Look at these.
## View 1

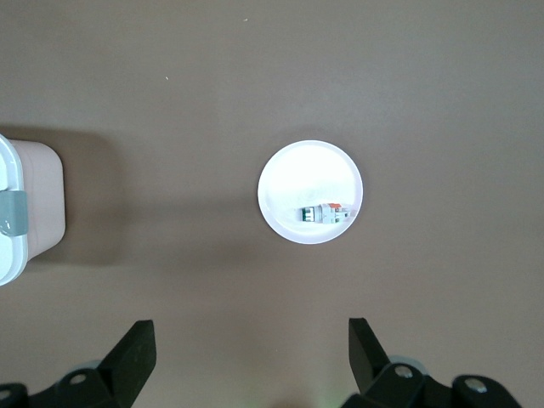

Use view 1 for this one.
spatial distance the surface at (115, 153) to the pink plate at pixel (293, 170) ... 32.6 cm
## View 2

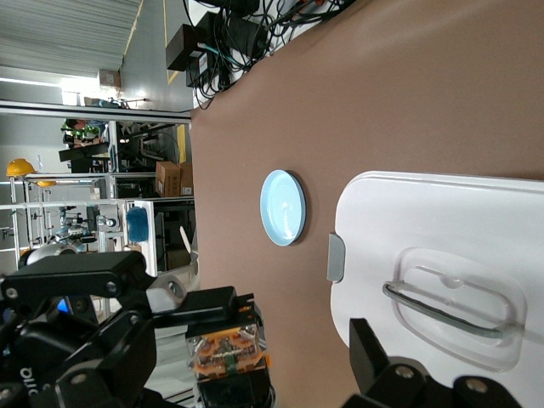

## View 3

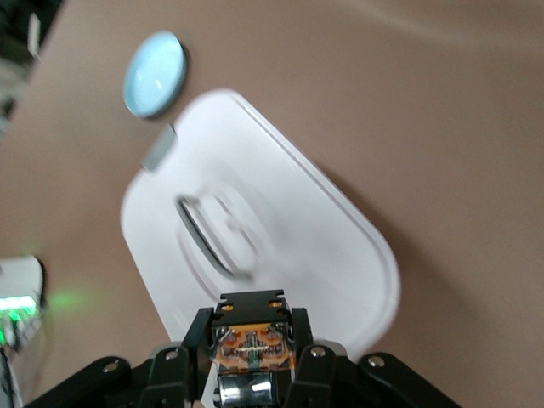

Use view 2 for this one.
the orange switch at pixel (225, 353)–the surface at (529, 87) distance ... 43.0 cm
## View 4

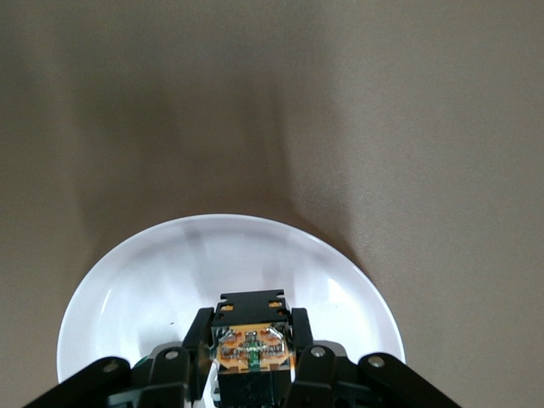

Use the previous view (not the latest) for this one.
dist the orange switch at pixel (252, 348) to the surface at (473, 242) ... 30.4 cm
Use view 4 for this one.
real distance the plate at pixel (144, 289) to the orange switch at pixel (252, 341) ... 7.1 cm
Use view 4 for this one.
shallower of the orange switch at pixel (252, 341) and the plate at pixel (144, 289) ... the orange switch
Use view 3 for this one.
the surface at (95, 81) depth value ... 87.0 cm
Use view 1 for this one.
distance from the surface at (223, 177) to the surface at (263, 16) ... 28.0 cm
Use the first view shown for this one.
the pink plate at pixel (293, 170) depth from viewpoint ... 58.5 cm
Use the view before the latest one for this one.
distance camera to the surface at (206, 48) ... 65.0 cm
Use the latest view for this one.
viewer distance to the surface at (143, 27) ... 15.7 cm
